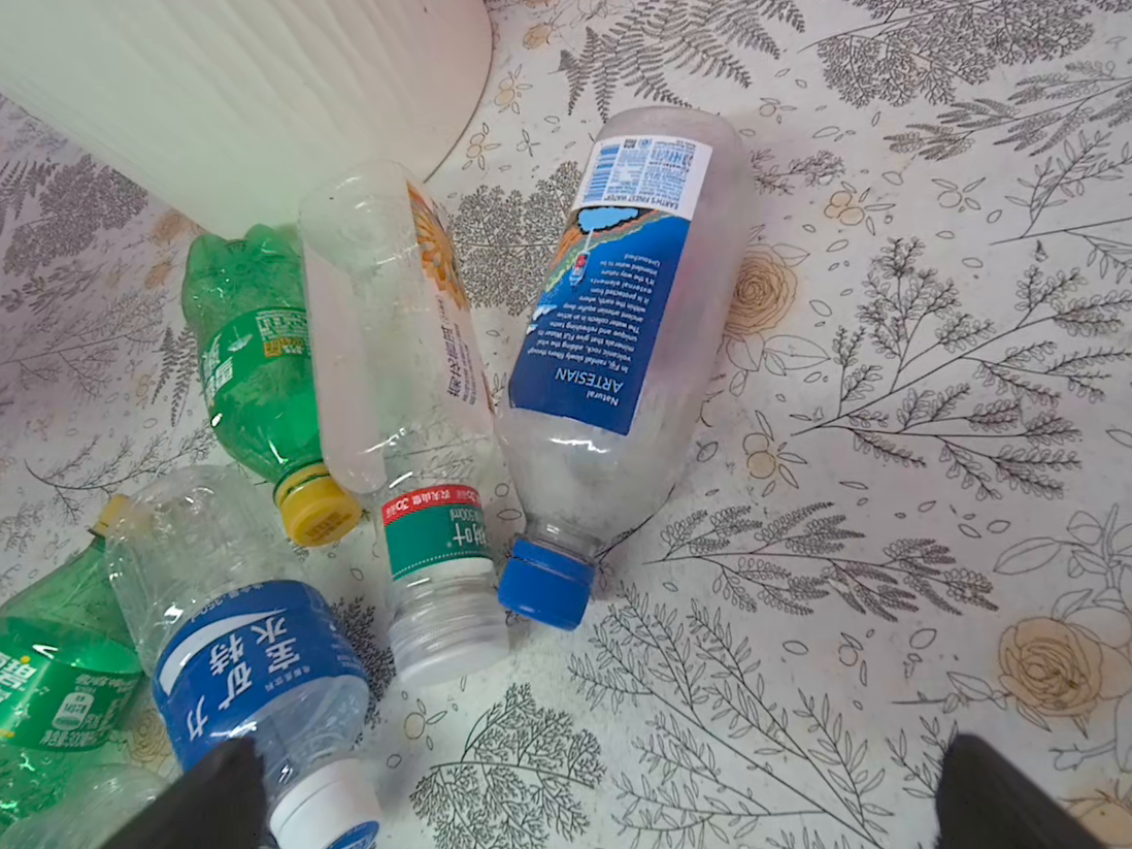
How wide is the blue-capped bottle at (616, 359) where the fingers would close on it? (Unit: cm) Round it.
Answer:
7 centimeters
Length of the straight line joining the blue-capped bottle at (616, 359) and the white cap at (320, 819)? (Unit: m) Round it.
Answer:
0.17 meters
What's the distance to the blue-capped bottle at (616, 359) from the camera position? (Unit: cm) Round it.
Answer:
23 centimeters
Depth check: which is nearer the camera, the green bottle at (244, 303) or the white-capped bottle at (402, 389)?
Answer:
the white-capped bottle
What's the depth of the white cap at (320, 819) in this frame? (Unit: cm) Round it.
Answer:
22 centimeters
